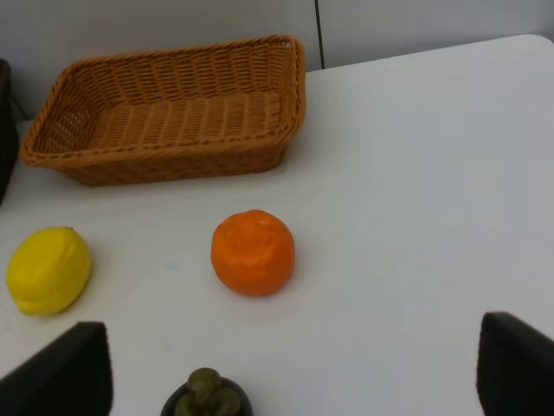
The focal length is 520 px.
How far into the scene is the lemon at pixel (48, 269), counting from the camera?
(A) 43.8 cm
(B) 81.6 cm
A
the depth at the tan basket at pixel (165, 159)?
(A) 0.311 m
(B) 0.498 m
B
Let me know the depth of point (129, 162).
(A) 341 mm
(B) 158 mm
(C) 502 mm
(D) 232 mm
C
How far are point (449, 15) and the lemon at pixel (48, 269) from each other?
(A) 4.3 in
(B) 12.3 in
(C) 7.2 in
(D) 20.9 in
D
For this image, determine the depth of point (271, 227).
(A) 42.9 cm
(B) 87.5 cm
A
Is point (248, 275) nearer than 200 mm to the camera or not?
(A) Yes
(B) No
B
